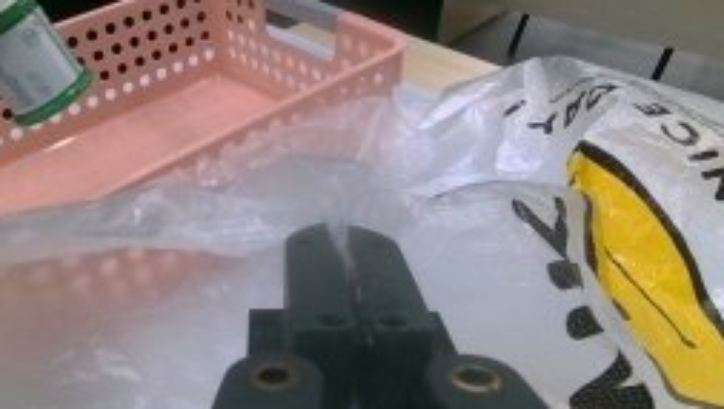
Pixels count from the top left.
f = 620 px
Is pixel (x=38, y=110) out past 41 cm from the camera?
No

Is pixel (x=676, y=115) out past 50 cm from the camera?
No

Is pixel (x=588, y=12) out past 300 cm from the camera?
No

